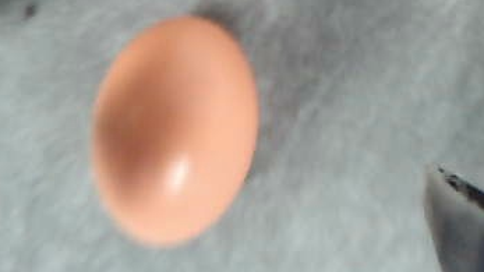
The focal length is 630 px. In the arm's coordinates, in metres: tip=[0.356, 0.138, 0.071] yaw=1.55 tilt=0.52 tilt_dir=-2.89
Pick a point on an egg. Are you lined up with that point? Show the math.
Egg: at (176, 129)
Spot straight below the gripper: (236, 174)
Gap right in the picture ~ -0.014 m
Gap up in the picture ~ 0.012 m
Picture right, in the arm's axes = (cos(yaw), sin(yaw)) = (cos(1.55), sin(1.55)) = (0.021, 1.000)
Picture up, in the arm's axes = (-sin(yaw), cos(yaw)) = (-1.000, 0.021)
Move = gap right * picture right + gap up * picture up = -0.014 * (0.021, 1.000) + 0.012 * (-1.000, 0.021) = (-0.012, -0.014) m
Target = tip + move = (0.356, 0.138) + (-0.012, -0.014) = (0.344, 0.124) m
Distance to move = sqrt((-0.012)**2 + (-0.014)**2) = 0.018 m
Lined up (within 0.02 m)? 0.018 < 0.02, so yes
